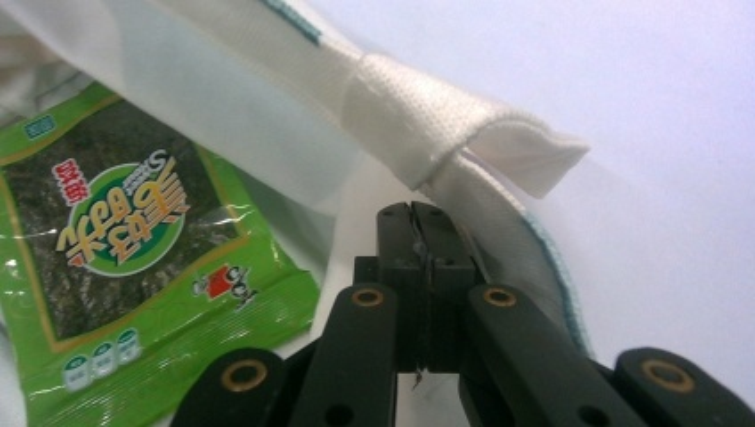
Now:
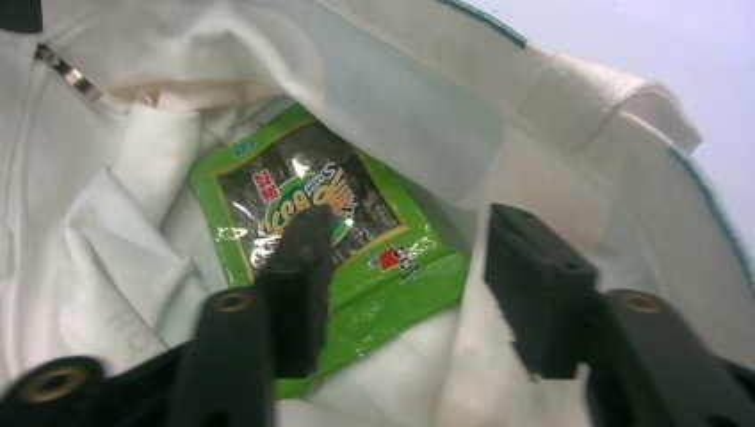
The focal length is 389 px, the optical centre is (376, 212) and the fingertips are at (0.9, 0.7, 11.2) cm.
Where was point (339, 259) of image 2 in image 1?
[158, 282]
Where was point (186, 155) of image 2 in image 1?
out of view
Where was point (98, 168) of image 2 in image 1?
out of view
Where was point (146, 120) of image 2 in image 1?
out of view
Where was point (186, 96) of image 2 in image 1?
out of view
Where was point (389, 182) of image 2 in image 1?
[227, 178]
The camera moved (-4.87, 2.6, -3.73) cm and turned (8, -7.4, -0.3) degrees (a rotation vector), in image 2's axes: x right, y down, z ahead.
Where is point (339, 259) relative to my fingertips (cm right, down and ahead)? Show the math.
Same point in image 1: (158, 282)
Lens distortion: small
With the camera's turn undone = (158, 282) rotated by (-8, 7.4, 0.3) degrees = (213, 333)
Shift in x = 213 - 339 = -126 px
Pixels from centre = 213 - 376 = -163 px
Depth = (focal length × move right - pixels from centre × move ahead) / shift = (389 × (-4.87) - (-163) × (-3.73)) / (-126) = (-1894.43 - 607.99) / (-126) = -2502.42 / (-126) = 19.9 cm
Right of the camera = (x - centre x) × depth / focal length = (339 - 376) × 19.9 / 389 = -1.9 cm
Down from the camera = (y - centre y) × depth / focal length = (259 - 212) × 19.9 / 389 = 2.4 cm
From the fingertips = (right, down, depth) - fingertips = (-1.9, 2.4, 19.9) - (0.9, 0.7, 11.2) = (-2.8, 1.7, 8.7) cm
Is that point where the fingertips would close? no
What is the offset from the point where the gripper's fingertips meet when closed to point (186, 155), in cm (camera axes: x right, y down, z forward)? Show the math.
Same point in image 1: out of view, so can't triangulate
Depth ≈ 22.5 cm
Right of the camera = (x - centre x) × depth / focal length = (186 - 376) × 22.5 / 389 = -11.0 cm
Down from the camera = (y - centre y) × depth / focal length = (155 - 212) × 22.5 / 389 = -3.3 cm
From the fingertips = (right, down, depth) - fingertips = (-11.0, -3.3, 22.5) - (0.9, 0.7, 11.2) = (-11.9, -4.0, 11.3) cm
Is that point where the fingertips would close? no
